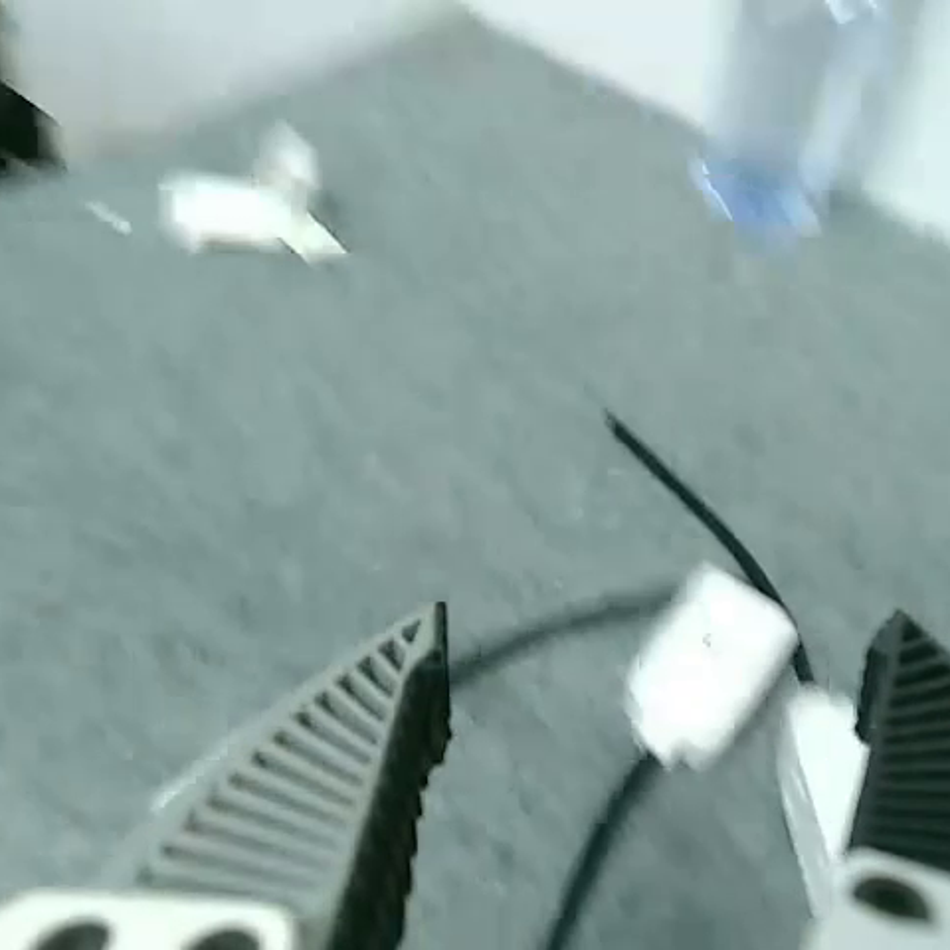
Quick check: width of the white plug at pixel (717, 652)?
Answer: about 3.4cm
Let me know the depth of the white plug at pixel (717, 652).
Answer: about 24.7cm
What is the real-world size of the white plug at pixel (717, 652) at its longest?
Answer: about 5.5cm
